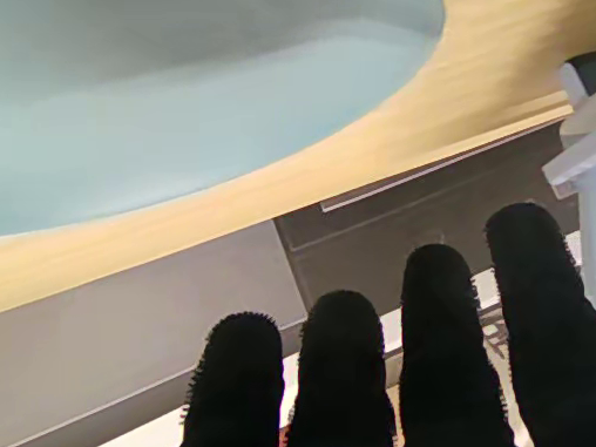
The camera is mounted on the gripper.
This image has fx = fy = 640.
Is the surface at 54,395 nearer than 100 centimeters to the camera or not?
yes

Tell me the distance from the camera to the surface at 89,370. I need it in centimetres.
57.3

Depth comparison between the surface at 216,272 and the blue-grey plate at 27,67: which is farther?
surface at 216,272

